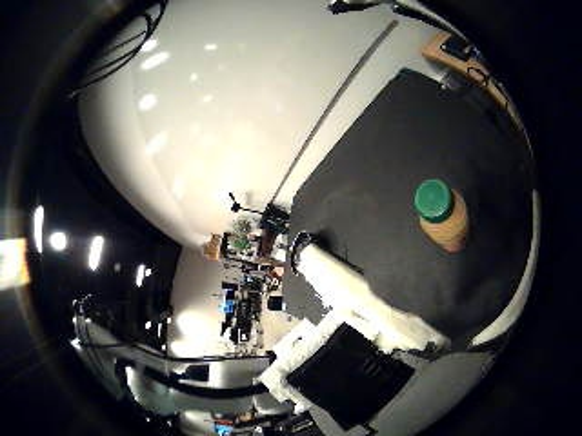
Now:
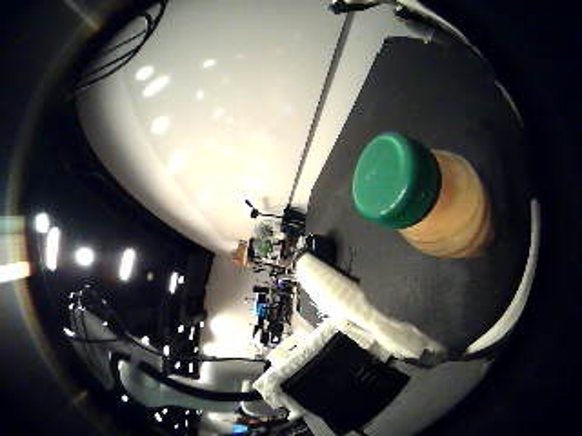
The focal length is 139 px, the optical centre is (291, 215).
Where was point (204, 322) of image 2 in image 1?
[171, 318]
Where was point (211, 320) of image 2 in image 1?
[178, 317]
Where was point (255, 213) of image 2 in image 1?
[236, 207]
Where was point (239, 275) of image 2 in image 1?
[207, 270]
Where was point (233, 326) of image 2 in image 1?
[200, 323]
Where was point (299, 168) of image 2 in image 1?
[290, 167]
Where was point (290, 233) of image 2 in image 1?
[268, 230]
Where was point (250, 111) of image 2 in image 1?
[255, 103]
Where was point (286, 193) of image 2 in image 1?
[271, 190]
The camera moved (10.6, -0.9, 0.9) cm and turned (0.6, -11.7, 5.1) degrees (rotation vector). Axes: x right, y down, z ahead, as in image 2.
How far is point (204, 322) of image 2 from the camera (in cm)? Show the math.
In image 1: (171, 318)
Lens distortion: too large to triangulate
Depth by eye ~ 453.1 cm
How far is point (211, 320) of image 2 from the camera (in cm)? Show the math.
In image 1: (178, 317)
Lens distortion: too large to triangulate
Depth by eye ~ 464.7 cm
